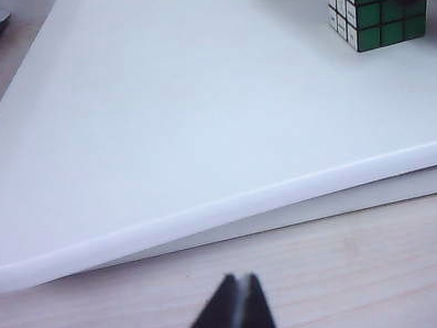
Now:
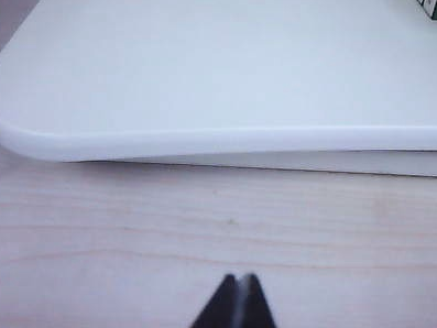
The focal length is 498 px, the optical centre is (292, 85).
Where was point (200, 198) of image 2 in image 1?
[174, 286]
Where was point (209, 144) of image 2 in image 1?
[163, 233]
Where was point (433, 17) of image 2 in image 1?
[359, 50]
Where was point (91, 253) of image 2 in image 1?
out of view
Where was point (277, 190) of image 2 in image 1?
[248, 257]
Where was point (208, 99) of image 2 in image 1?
[156, 189]
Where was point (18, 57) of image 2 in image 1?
out of view
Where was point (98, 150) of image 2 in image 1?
[56, 269]
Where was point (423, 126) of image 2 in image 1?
[364, 159]
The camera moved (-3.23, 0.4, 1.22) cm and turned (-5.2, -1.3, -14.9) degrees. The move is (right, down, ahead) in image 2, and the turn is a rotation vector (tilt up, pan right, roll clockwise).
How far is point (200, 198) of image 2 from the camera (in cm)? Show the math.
In image 1: (174, 286)
Lens distortion: small
Without the rotation = (174, 286) rotated by (5.2, 1.3, 14.9) degrees = (149, 201)
Disparity in x = 149 - 200 = -51 px
Pixels from centre = 149 - 292 = -143 px
Depth = (focal length * move right - pixels from centre * move ahead) / disparity = (498 * (-3.23) - (-143) * 1.22) / (-51) = (-1608.54 - (-174.46)) / (-51) = -1434.08 / (-51) = 28.1 cm
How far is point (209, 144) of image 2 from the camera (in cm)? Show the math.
In image 1: (163, 233)
Lens distortion: small
Without the rotation = (163, 233) rotated by (5.2, 1.3, 14.9) degrees = (150, 149)
Disparity in x = 150 - 209 = -59 px
Pixels from centre = 150 - 292 = -142 px
Depth = (focal length * move right - pixels from centre * move ahead) / disparity = (498 * (-3.23) - (-142) * 1.22) / (-59) = (-1608.54 - (-173.24)) / (-59) = -1435.3 / (-59) = 24.3 cm
